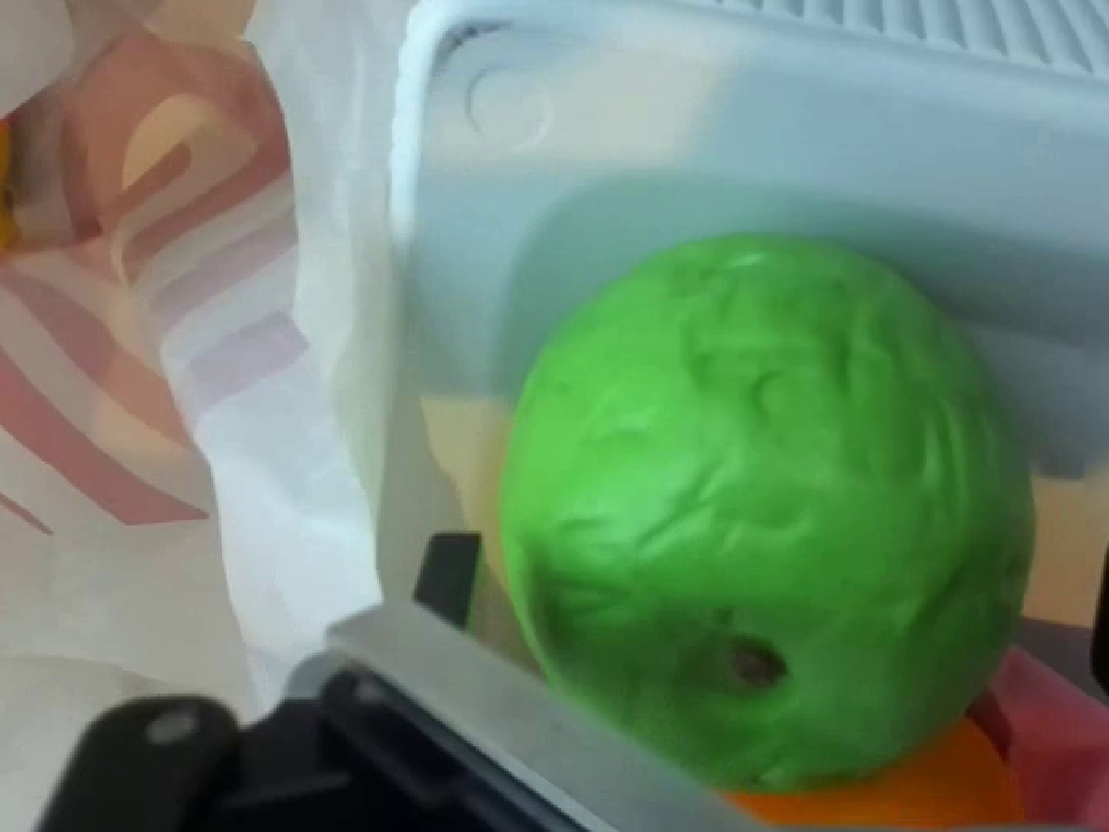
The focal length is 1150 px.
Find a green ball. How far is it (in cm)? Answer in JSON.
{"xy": [765, 506], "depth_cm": 13.8}
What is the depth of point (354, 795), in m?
0.109
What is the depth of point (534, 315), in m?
0.198
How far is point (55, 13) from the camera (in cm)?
29.0
